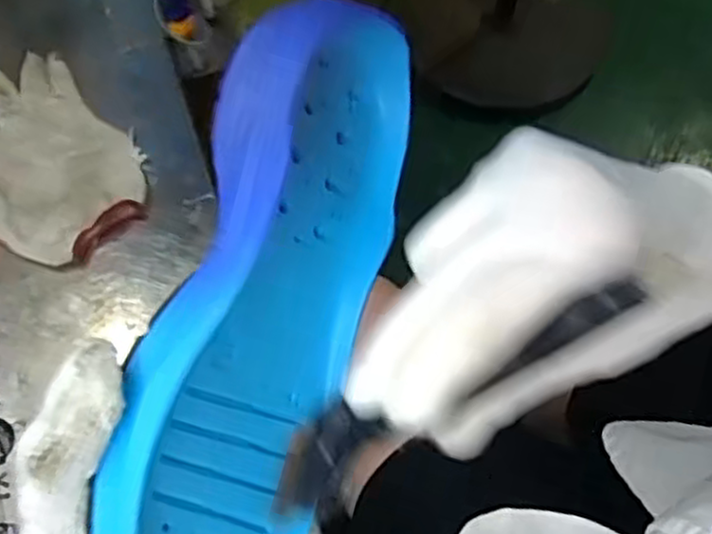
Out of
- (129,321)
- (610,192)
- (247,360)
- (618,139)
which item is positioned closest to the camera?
(610,192)

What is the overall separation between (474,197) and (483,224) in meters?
0.015

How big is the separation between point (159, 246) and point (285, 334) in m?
0.315

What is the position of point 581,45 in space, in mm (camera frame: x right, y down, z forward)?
(451, -446, 1564)

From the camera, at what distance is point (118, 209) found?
1.893 feet

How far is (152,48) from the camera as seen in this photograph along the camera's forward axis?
675 mm

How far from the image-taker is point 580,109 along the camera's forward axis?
5.575 ft

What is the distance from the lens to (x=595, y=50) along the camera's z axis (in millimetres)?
1565

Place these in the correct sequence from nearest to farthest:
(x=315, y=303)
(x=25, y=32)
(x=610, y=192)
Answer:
(x=610, y=192)
(x=315, y=303)
(x=25, y=32)

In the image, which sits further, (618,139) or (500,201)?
(618,139)

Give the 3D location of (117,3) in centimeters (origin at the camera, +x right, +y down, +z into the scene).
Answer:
(-22.7, -25.0, 70.3)

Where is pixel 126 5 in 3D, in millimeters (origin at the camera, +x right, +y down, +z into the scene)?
(-217, -246, 698)

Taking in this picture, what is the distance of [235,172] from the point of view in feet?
0.902

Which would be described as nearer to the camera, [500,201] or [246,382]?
[500,201]

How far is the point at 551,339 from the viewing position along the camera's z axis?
0.703ft

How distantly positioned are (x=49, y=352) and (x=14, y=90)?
23.9 centimetres

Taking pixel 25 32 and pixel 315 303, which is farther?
pixel 25 32

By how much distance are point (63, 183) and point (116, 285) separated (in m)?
0.101

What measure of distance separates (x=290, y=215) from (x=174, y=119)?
380 millimetres

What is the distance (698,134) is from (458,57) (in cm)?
50.7

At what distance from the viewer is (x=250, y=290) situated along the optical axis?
0.890 ft

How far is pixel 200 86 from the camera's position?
739mm

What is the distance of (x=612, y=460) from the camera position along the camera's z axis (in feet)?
1.388
